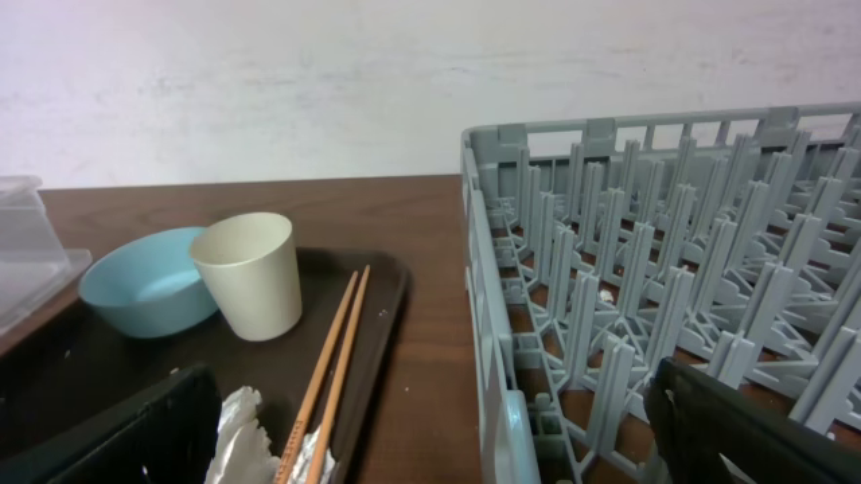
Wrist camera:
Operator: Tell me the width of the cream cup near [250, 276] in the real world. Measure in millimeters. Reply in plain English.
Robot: A grasp on the cream cup near [250, 276] requires a jaw opening of about 63mm.
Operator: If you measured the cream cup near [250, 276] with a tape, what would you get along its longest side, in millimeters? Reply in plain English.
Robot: The real-world length of the cream cup near [250, 276] comes to approximately 101mm.
